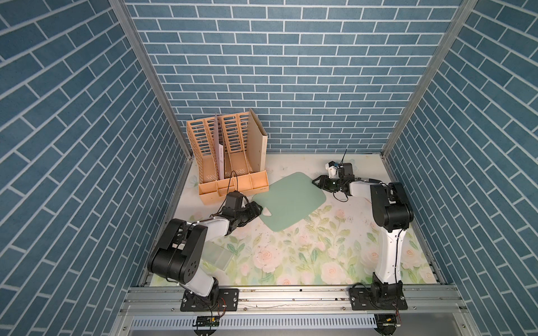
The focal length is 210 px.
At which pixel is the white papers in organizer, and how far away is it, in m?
(219, 151), 0.872 m
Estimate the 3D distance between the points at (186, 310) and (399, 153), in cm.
122.7
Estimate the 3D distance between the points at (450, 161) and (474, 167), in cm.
10.9
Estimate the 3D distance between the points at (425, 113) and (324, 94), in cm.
46.8
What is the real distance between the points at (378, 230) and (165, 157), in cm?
99.0
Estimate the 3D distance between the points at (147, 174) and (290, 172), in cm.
67.7
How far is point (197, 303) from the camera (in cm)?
68.8
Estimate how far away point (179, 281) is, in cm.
45.0
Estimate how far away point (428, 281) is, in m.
0.802
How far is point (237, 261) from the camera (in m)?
0.841
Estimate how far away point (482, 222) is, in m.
0.680
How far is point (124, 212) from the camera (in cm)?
74.7
